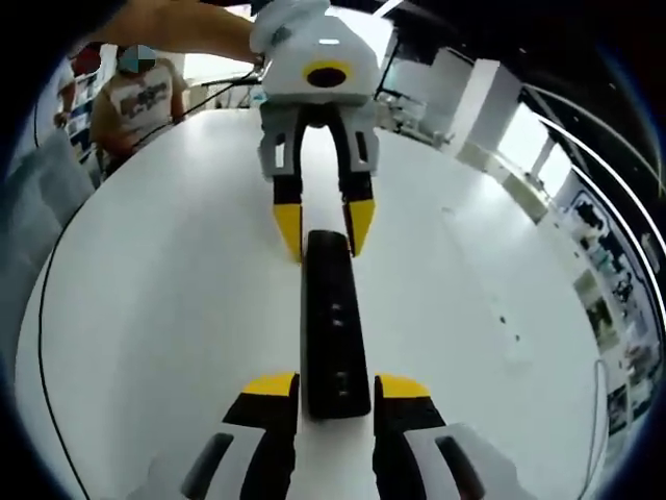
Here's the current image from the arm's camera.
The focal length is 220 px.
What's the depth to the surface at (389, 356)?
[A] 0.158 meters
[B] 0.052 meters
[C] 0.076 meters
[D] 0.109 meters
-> A
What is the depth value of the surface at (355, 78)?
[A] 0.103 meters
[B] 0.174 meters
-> A
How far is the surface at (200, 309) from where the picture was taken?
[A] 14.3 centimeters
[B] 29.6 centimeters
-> A
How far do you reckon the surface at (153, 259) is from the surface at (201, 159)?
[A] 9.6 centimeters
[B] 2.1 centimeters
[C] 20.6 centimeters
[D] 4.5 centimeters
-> C
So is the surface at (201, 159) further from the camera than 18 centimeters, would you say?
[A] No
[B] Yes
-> B
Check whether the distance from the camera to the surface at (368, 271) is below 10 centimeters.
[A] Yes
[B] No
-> B
